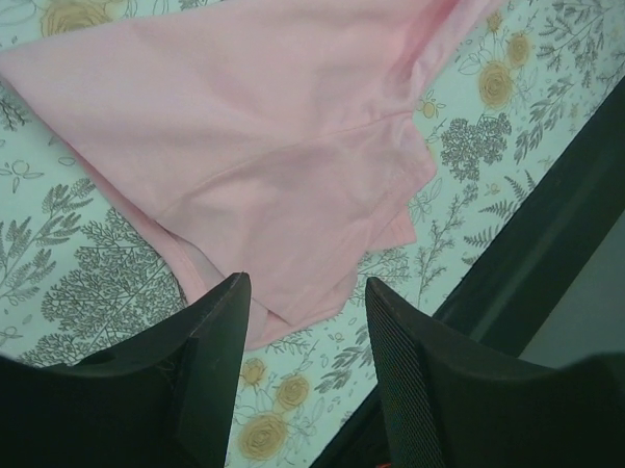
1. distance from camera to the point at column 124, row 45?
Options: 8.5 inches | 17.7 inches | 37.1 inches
8.5 inches
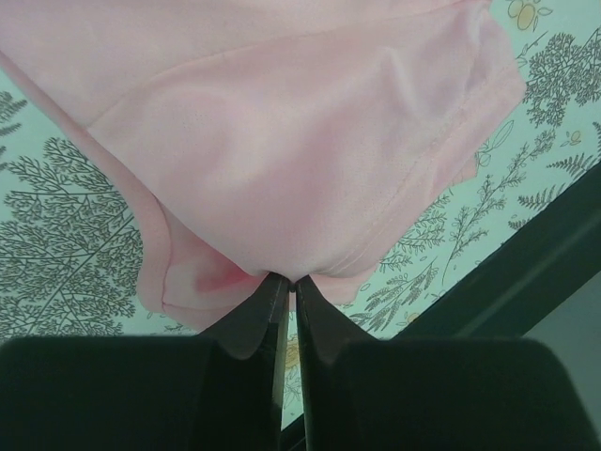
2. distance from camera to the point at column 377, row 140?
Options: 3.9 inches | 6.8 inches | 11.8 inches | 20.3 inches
6.8 inches
